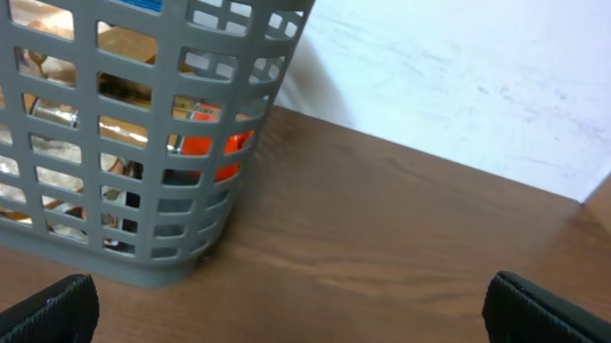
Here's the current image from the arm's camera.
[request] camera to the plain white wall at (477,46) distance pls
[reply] Looking through the camera, the plain white wall at (477,46) is about 558mm away.
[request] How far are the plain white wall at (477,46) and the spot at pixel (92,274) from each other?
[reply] The vector from the plain white wall at (477,46) to the spot at pixel (92,274) has a length of 569mm.
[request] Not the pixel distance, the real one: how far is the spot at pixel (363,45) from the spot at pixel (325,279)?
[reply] Between the spot at pixel (363,45) and the spot at pixel (325,279), the distance is 377mm.
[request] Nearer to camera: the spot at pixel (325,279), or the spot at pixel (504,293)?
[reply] Comparing the spot at pixel (325,279) with the spot at pixel (504,293), the nearer to the camera is the spot at pixel (504,293).
